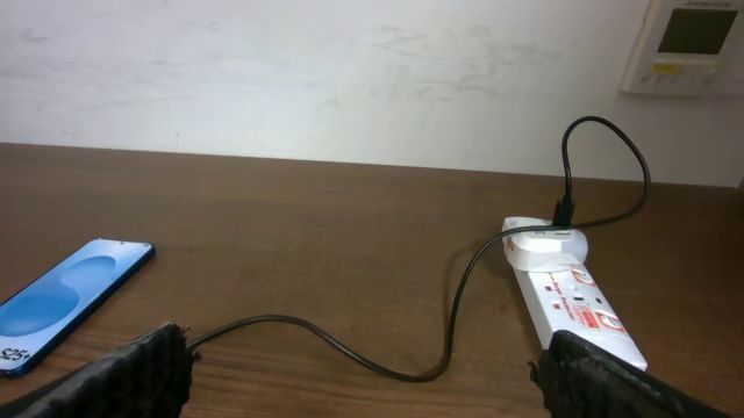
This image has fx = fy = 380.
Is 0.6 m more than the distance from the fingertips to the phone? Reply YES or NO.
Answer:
YES
